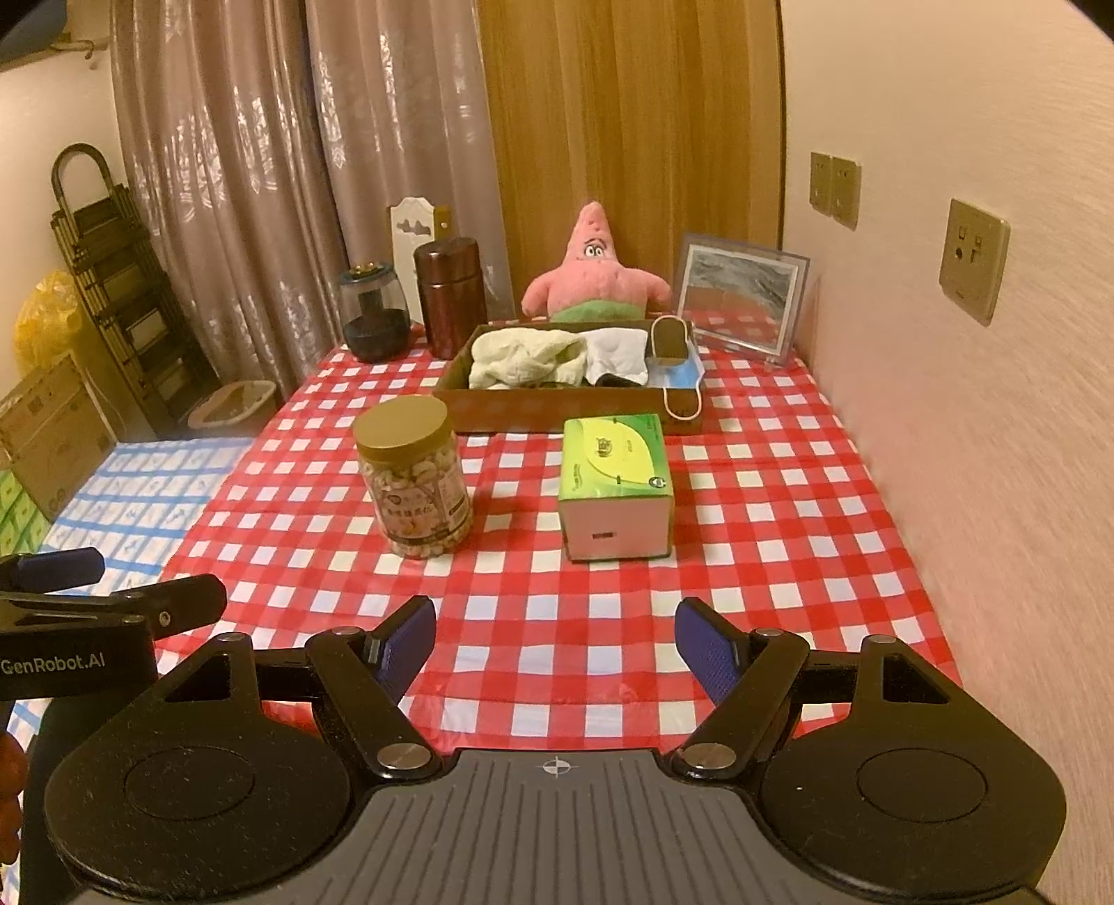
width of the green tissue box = 9.7 cm.
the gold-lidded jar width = 9.2 cm.
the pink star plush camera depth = 76.7 cm.
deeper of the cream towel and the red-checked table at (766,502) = The cream towel.
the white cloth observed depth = 67.8 cm.
